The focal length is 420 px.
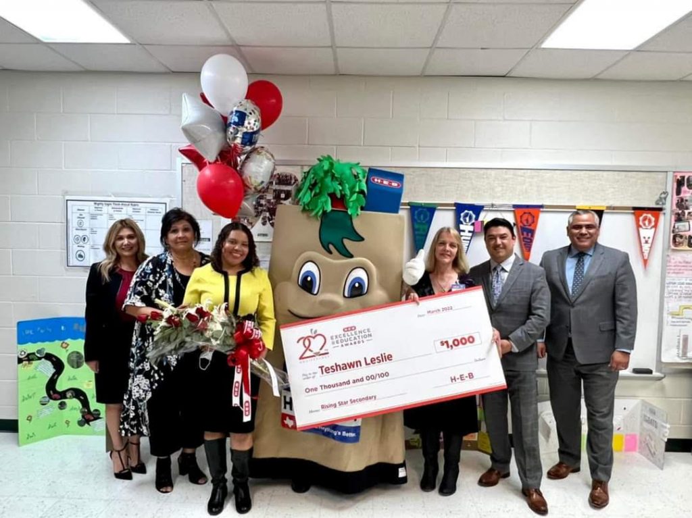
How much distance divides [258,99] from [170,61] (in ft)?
2.46

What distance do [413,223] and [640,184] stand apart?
1461 mm

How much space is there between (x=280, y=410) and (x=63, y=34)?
235 cm

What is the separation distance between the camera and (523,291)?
2182 mm

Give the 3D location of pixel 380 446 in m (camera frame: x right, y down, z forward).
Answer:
(0.18, 0.98, 2.21)

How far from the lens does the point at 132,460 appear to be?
97.3 inches

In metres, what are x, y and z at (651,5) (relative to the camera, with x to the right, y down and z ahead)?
(1.40, -1.16, 1.95)

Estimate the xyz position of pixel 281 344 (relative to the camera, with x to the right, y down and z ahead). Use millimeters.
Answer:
(-341, 450, 2248)

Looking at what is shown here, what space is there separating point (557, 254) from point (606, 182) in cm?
74

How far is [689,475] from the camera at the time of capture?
253 centimetres

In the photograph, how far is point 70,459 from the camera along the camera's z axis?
259 centimetres

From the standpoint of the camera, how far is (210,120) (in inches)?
82.5

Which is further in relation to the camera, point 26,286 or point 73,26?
point 26,286

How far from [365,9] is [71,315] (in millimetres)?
2612

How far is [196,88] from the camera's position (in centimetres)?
276

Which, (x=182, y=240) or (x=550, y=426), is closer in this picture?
(x=182, y=240)

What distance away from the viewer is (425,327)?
6.72 feet

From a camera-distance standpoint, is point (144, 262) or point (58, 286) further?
point (58, 286)

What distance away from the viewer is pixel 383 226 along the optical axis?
7.03ft

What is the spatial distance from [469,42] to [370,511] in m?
2.48

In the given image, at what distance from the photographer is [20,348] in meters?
2.78
